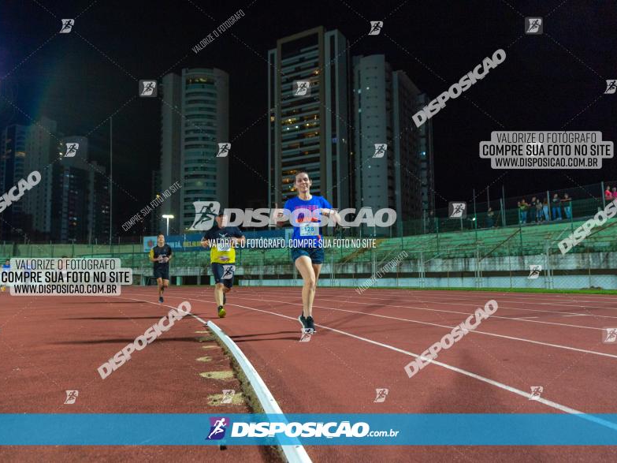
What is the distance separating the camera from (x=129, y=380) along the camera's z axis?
12.5ft

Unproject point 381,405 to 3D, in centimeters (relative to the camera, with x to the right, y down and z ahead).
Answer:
(54, 128, 304)

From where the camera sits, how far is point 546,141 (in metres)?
23.6

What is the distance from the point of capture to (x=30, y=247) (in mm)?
49936

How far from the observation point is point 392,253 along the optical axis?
29651mm

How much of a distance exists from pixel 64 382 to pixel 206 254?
4117 centimetres

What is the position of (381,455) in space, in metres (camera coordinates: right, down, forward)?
(0.40, 1.21, 2.23)

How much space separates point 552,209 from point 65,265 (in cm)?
3589

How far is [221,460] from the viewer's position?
2.20 m

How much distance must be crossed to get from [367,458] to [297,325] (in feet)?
19.2

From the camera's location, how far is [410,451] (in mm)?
2283

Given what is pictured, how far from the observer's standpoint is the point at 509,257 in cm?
2281

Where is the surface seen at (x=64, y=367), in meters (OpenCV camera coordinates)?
(-2.64, 1.46, 4.39)

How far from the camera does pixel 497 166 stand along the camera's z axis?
2455 cm

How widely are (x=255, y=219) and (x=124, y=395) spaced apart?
2336 inches

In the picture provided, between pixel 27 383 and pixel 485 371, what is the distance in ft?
14.4

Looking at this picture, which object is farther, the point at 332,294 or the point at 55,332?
the point at 332,294

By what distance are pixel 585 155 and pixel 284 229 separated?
3311 centimetres

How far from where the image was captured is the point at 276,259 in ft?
120

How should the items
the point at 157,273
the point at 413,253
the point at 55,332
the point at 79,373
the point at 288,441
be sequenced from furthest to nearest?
1. the point at 413,253
2. the point at 157,273
3. the point at 55,332
4. the point at 79,373
5. the point at 288,441

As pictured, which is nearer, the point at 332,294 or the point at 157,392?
the point at 157,392

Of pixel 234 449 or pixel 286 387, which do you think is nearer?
pixel 234 449

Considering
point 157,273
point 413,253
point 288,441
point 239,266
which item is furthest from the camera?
point 239,266
